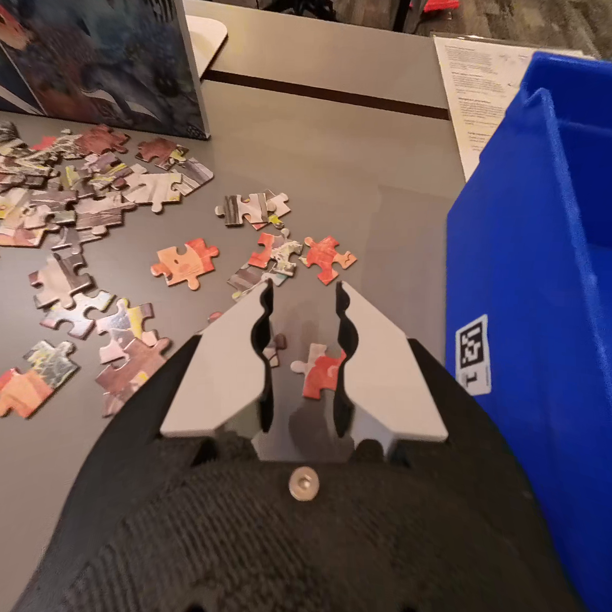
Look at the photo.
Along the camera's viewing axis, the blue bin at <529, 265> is 0.106 m out.
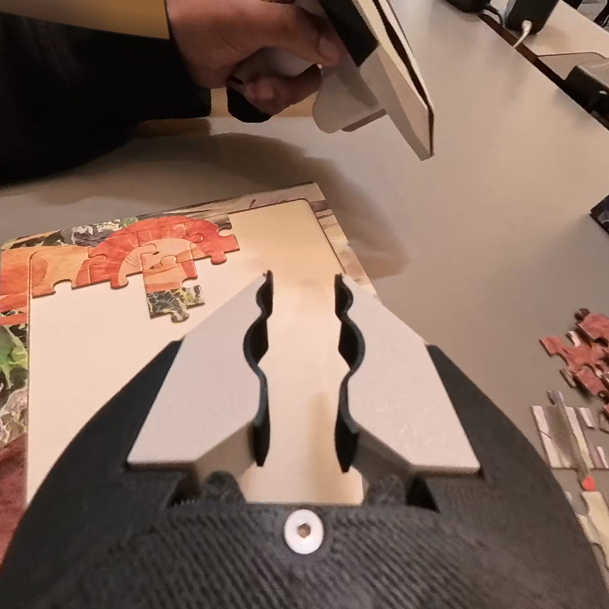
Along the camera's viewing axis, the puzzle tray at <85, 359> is 0.178 m out.
